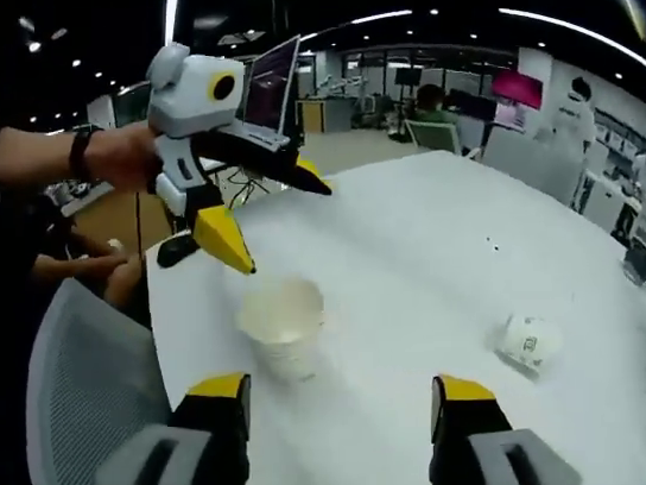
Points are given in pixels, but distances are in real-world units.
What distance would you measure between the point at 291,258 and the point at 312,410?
0.263 meters

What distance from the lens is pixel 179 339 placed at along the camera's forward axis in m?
0.301

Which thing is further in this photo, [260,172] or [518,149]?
[518,149]

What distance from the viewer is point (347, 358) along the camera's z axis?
0.896ft

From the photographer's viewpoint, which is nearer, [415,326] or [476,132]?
[415,326]

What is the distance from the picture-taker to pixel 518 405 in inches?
7.02

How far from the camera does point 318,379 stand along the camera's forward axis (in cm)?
25.3

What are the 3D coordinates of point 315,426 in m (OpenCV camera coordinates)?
(-0.011, 0.188, 0.207)

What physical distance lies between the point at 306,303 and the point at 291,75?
45.5 centimetres

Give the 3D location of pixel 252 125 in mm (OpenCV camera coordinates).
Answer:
(-210, -343, 655)

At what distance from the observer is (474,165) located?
33.87 inches

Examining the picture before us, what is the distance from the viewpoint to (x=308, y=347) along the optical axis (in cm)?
18.9

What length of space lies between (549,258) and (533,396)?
352mm

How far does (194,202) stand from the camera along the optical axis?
0.477 feet

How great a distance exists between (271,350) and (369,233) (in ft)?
1.134

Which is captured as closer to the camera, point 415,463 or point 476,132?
point 415,463

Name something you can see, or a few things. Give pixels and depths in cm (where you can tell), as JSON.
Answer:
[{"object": "grey mesh chair", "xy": [77, 403]}, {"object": "laptop", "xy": [270, 82], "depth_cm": 52.5}]

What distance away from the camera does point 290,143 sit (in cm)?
53.6
